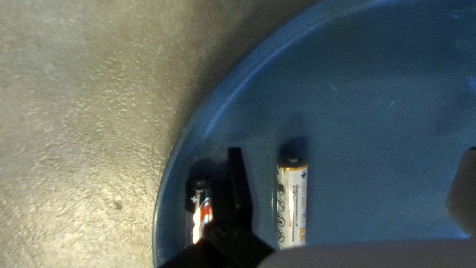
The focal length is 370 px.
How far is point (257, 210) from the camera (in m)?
0.19
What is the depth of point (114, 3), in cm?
15.5
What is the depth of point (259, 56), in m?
0.16
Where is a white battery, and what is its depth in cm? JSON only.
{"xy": [292, 202], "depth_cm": 17.8}
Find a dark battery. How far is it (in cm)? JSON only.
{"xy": [200, 209], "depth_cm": 17.6}
